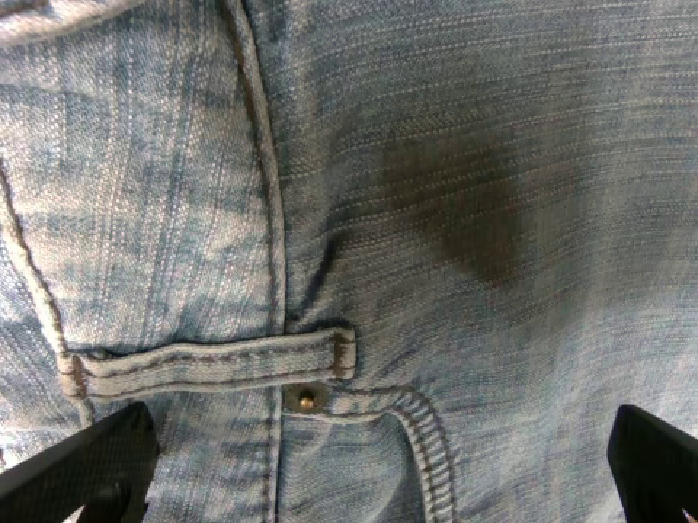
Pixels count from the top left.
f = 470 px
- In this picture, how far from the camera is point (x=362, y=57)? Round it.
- Roughly 3 inches.
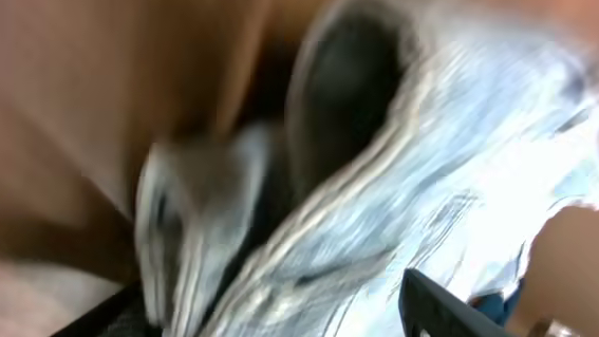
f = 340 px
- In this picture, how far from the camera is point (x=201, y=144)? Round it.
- Roughly 3 inches.
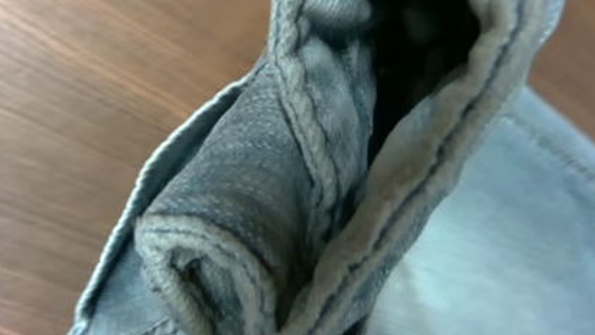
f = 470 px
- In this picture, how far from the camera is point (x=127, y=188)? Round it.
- Roughly 9 inches.
